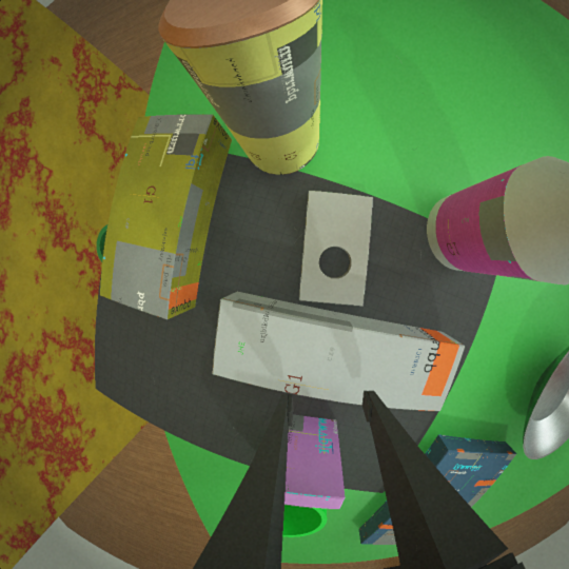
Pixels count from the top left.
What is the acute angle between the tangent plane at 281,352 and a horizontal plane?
0°

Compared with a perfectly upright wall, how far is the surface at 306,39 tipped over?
0°

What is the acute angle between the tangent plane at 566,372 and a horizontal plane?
0°

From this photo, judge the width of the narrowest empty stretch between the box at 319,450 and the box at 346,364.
1.5 inches

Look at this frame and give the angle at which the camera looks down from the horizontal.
81°

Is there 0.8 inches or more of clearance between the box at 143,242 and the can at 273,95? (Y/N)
N

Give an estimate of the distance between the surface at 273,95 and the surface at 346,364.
5.6 inches

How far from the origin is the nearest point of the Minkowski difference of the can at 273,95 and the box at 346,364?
3.4 inches

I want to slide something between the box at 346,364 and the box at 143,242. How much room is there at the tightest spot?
1.2 inches

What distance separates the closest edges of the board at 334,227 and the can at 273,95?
0.7 inches

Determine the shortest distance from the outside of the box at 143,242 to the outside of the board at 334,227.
2.6 inches

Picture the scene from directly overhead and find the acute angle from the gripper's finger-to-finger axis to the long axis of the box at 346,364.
13°

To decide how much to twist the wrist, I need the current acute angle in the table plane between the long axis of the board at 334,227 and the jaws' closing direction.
83°

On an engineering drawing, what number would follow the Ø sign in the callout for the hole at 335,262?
0.9 inches

